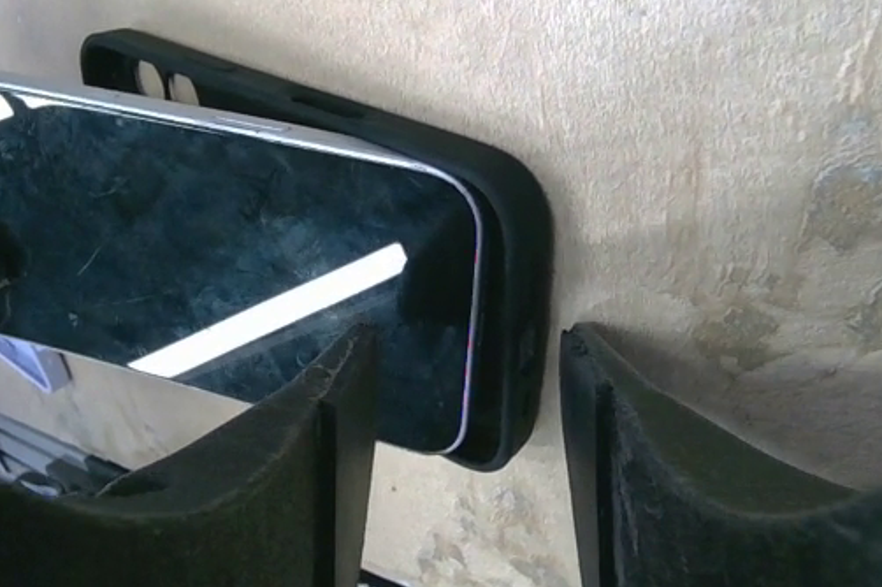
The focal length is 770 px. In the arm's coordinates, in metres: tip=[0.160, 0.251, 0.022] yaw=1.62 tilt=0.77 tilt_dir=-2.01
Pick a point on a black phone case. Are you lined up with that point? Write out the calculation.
Black phone case: at (512, 232)
Where the gripper would land if lowered vertically: (470, 339)
Offset right in the picture ≈ 0.005 m
Offset up in the picture ≈ 0.025 m
Picture right, in the arm's axes = (cos(yaw), sin(yaw)) = (cos(1.62), sin(1.62)) = (-0.049, 0.999)
Picture up, in the arm's axes = (-sin(yaw), cos(yaw)) = (-0.999, -0.049)
Move = offset right × picture right + offset up × picture up = 0.005 × (-0.049, 0.999) + 0.025 × (-0.999, -0.049) = (-0.025, 0.004) m
Target = tip + move = (0.160, 0.251) + (-0.025, 0.004) = (0.135, 0.255) m
Distance to move = √((-0.025)² + 0.004²) = 0.025 m
Lined up (within 0.02 m)? 0.025 ≥ 0.02, so no
